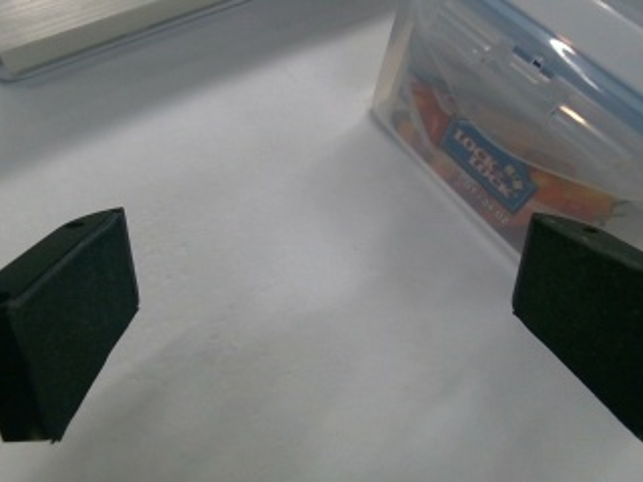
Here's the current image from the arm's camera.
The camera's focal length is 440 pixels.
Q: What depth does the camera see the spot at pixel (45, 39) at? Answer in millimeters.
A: Maybe 162 millimeters.
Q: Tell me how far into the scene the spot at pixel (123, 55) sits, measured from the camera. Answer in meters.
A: It's roughly 0.182 meters from the lens.
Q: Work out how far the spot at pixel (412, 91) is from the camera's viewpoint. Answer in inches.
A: Roughly 6.3 inches.
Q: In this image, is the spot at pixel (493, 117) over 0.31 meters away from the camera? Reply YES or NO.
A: NO
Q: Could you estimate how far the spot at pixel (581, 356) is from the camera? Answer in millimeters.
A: Looks like 83 millimeters.
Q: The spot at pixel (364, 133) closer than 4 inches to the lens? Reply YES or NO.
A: NO
